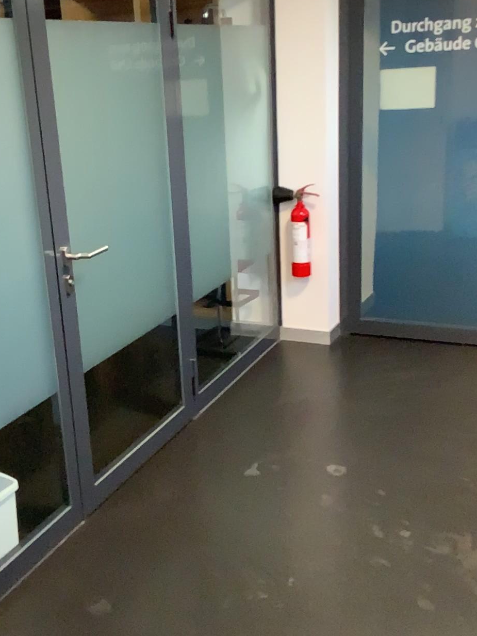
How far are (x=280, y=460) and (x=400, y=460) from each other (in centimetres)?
49

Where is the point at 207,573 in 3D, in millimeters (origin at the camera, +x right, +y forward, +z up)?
(-102, 2700, -835)

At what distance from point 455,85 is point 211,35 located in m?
1.34

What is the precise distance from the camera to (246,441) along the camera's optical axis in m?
3.60

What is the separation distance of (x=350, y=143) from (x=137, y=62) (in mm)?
1730

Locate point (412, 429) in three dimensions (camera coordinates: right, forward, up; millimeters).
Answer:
(766, 3656, -493)

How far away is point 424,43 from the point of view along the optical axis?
432 cm

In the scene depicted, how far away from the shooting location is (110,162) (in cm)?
306

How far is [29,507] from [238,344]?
6.00 ft

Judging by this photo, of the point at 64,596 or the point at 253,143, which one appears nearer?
the point at 64,596

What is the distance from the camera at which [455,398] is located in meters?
3.96

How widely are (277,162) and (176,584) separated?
8.64 ft

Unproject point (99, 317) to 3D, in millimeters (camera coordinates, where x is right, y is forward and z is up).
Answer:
(-544, 3179, 1)

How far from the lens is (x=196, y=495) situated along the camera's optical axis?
3174mm

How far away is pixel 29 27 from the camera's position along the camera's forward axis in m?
2.53

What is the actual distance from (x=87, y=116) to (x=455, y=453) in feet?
6.54

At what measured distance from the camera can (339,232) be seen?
475 centimetres

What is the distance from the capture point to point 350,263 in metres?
4.82

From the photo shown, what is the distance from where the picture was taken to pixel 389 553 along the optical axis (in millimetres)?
2766
